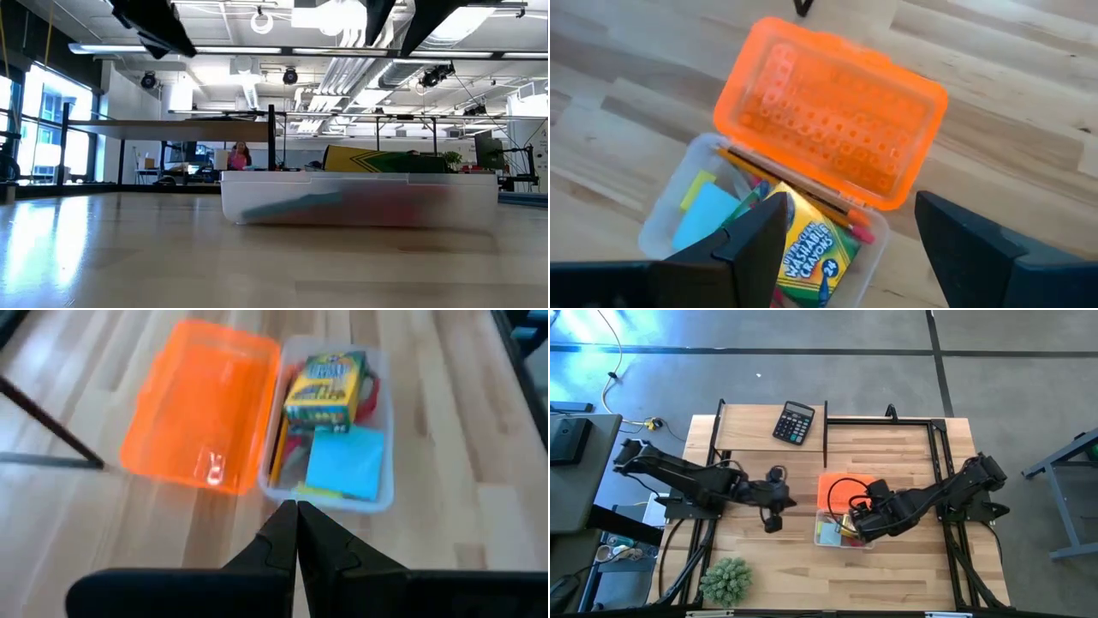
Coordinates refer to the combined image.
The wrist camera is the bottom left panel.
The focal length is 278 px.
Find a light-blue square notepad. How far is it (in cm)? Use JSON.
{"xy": [344, 463], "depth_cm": 29.7}
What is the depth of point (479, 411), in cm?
35.9
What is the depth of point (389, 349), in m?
0.41
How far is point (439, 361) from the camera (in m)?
0.40
